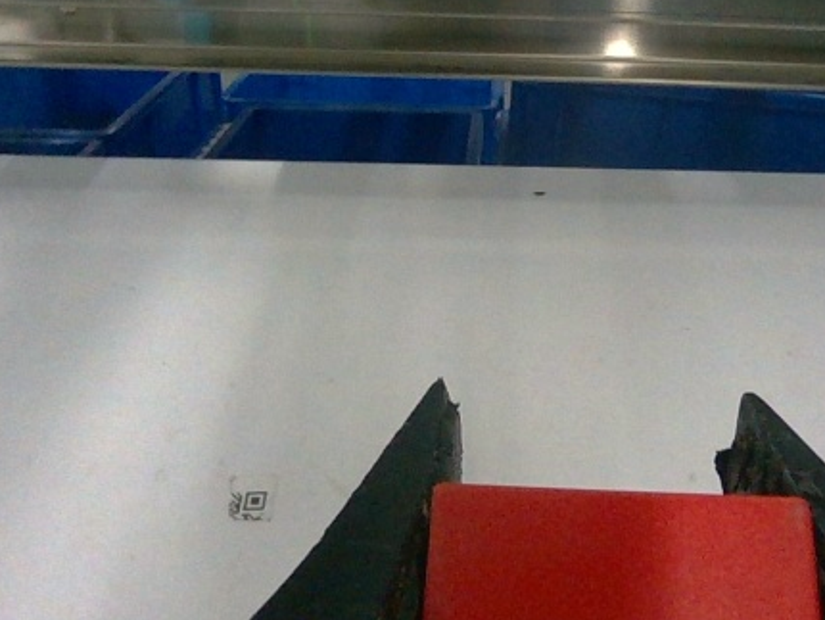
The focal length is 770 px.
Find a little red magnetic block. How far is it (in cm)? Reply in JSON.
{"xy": [553, 582], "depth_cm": 6.7}
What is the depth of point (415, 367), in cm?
35.1
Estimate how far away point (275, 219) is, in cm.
42.7
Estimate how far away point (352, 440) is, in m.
0.318
